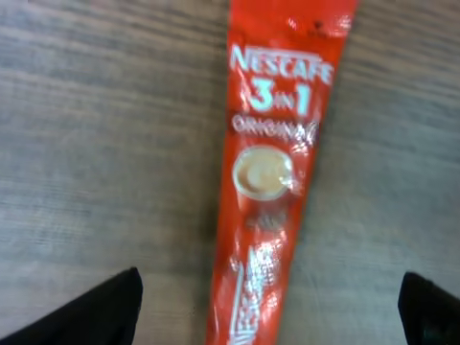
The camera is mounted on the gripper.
In 3D, how far are the fingertips from the red stick sachet? 2.9 in.
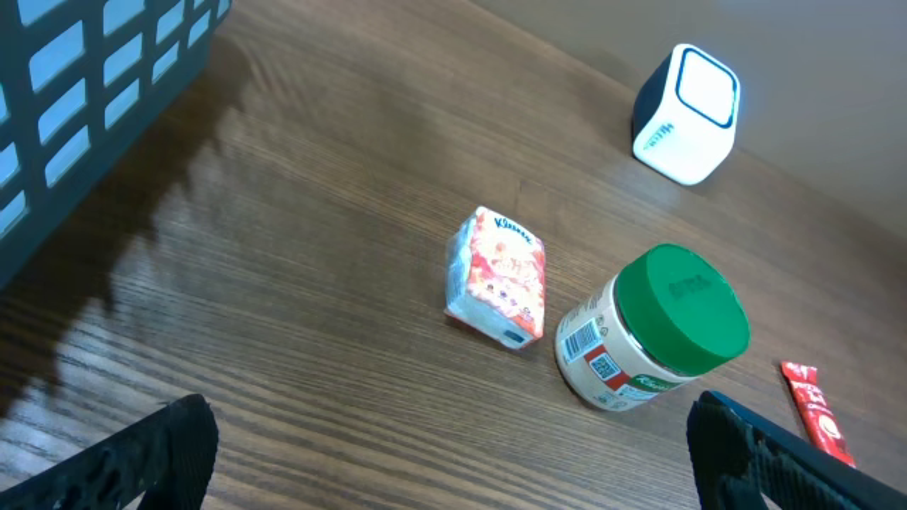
In 3D, how far are the fingertips from the red stick sachet? 15.5 in.
